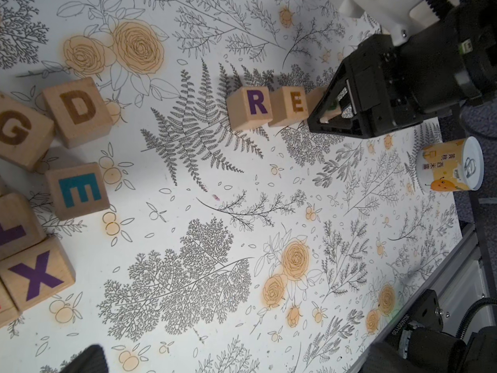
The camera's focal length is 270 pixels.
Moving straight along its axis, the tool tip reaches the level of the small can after 31.3 centimetres.
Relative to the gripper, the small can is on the right.
